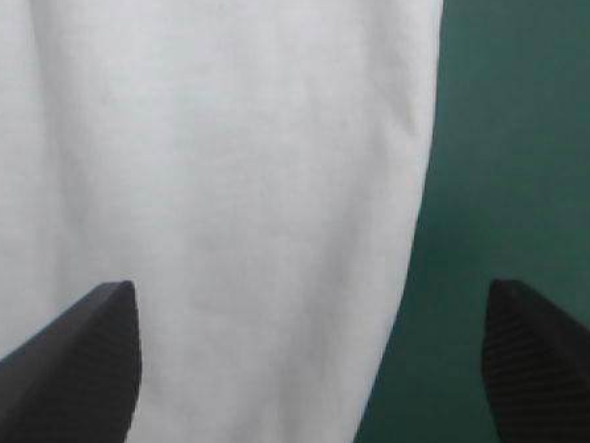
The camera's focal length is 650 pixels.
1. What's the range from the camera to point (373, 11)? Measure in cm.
Point (373, 11) sits about 19.6 centimeters away.
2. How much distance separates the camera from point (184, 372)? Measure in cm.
Roughly 21.4 centimeters from the viewpoint.
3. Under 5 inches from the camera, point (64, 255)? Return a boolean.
False
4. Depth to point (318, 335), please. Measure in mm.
I'd say 210 millimeters.
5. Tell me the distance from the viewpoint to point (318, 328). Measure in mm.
About 210 millimeters from the camera.
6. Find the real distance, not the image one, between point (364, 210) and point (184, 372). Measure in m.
It's about 0.077 meters.
